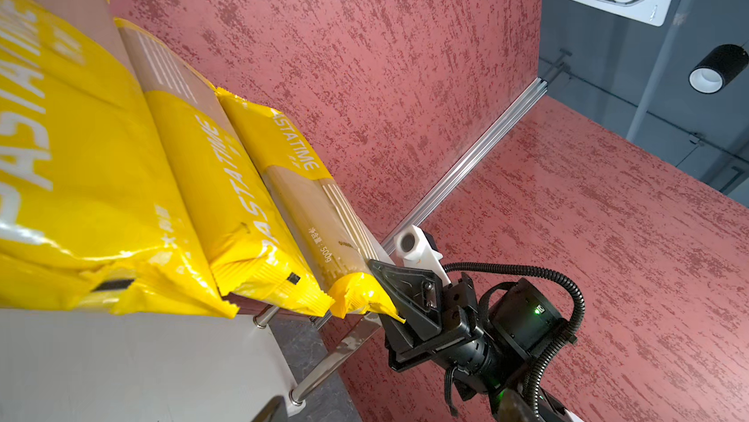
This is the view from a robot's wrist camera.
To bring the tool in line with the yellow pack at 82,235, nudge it left.
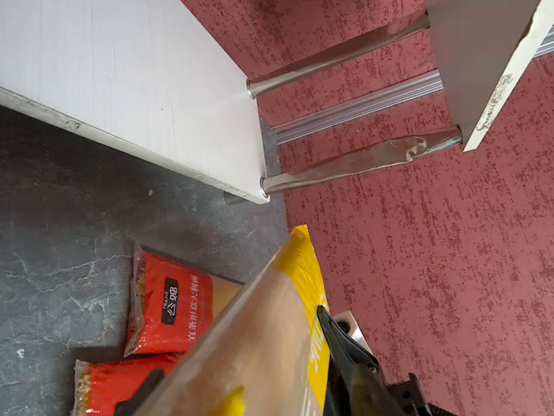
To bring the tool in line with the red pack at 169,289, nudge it left.
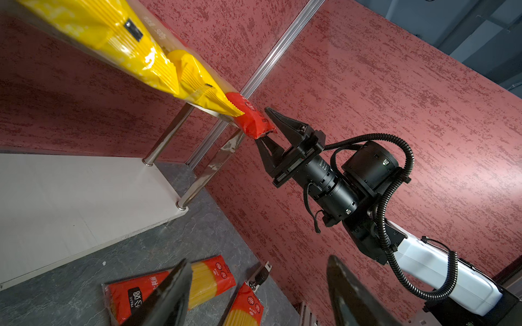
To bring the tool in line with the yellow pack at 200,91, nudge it left.
